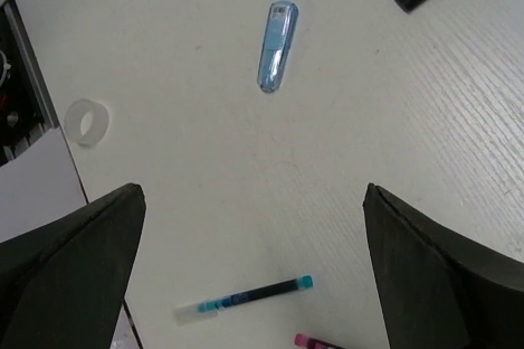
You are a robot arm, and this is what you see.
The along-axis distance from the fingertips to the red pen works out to 0.020 m.
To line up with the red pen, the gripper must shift right.
